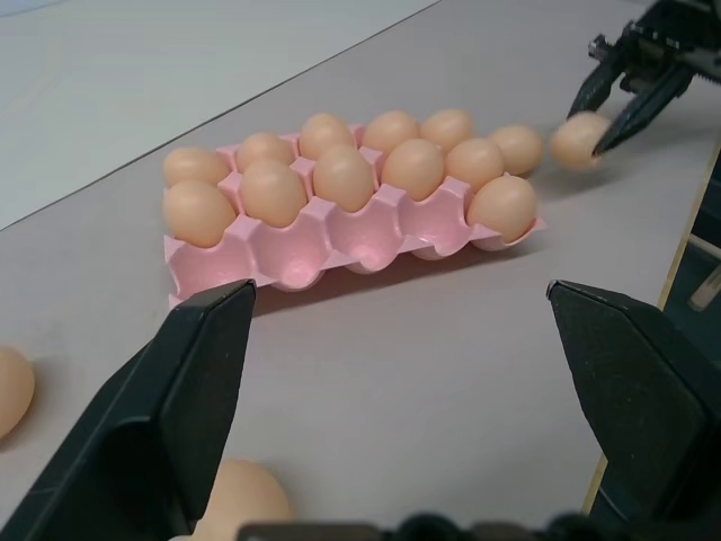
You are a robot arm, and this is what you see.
Would you mind estimating how wide the egg at column 198, row 213 is? -> 39 mm
Please tell me the depth of the egg at column 198, row 213 as seen from the camera. -> 255 mm
